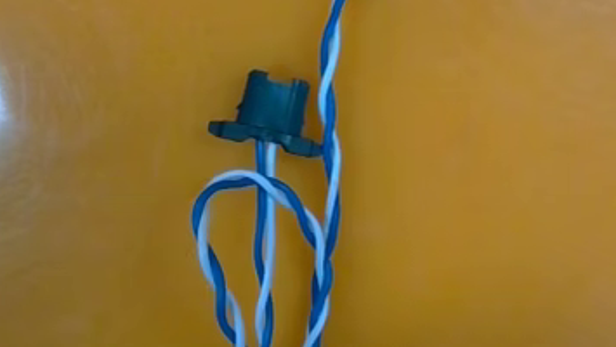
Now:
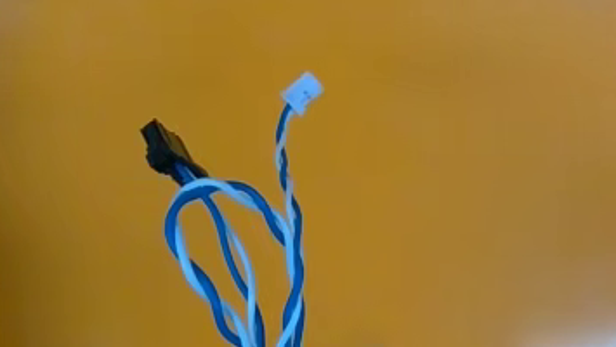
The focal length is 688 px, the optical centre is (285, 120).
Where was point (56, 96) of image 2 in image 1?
out of view
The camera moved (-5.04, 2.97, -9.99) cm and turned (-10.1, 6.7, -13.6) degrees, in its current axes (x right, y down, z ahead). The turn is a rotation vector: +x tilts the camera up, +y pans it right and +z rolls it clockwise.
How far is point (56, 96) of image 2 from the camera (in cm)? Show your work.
In image 1: out of view, so can't triangulate
Depth by eye ≈ 20.9 cm
